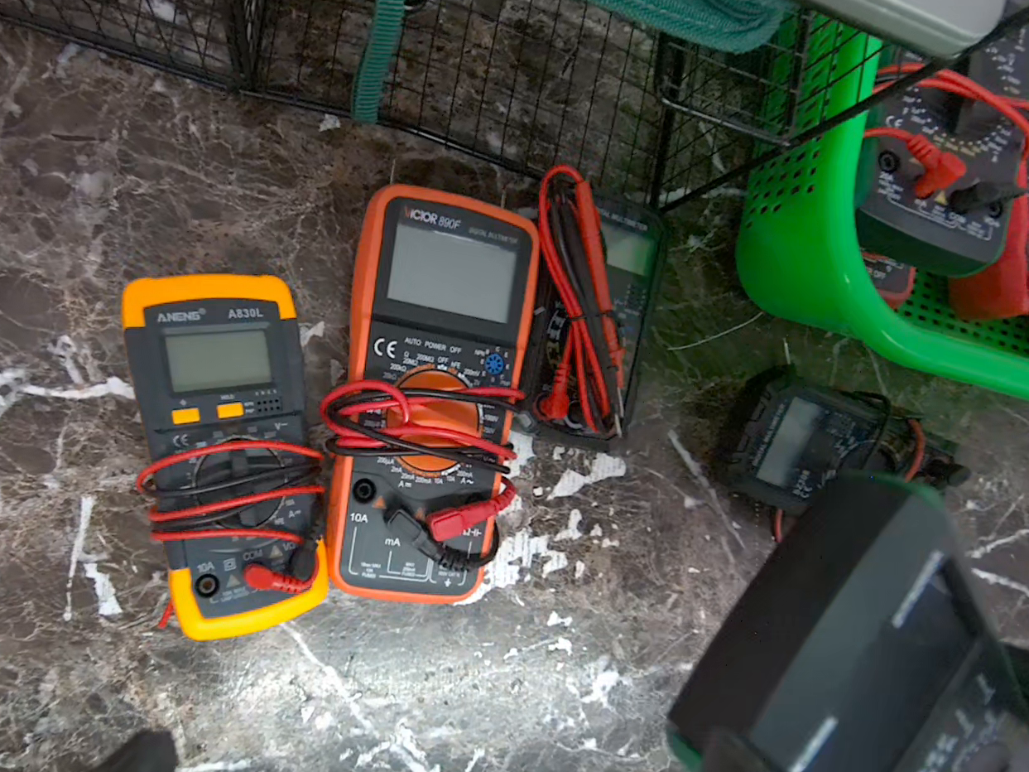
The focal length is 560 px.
[request] To slide the orange multimeter at pixel (430, 396) horizontally in the image until it touches the yellow multimeter at pixel (231, 479), which way does the orange multimeter at pixel (430, 396) move, right or left?
[reply] left
[request] Picture this frame reflected across its vertical center line. On which side of the orange multimeter at pixel (430, 396), left or right, does the yellow multimeter at pixel (231, 479) land?
[reply] right
